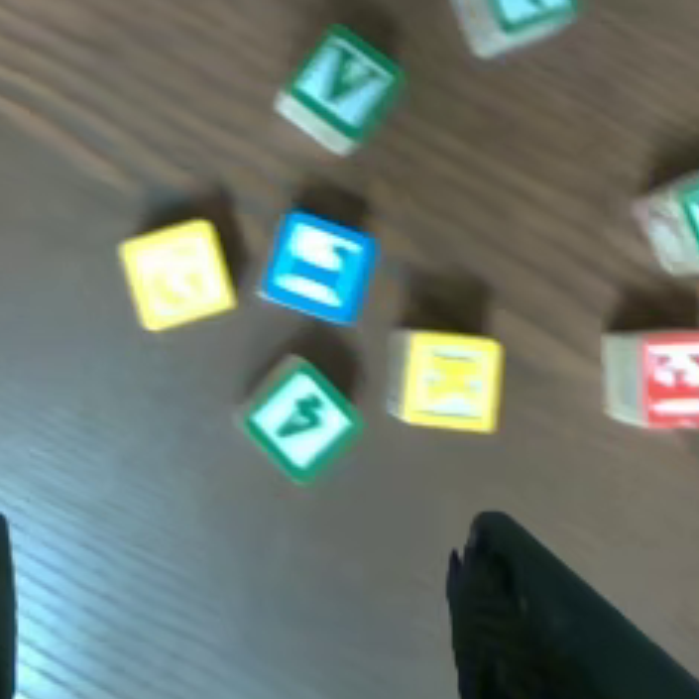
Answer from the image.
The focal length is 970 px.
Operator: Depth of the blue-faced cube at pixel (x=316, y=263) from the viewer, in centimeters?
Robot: about 31.9 centimeters
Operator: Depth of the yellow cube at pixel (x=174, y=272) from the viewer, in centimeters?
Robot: about 31.8 centimeters
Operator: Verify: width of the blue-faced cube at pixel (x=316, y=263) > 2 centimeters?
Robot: yes
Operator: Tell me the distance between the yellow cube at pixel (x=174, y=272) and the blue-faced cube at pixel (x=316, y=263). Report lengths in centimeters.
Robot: about 4.7 centimeters
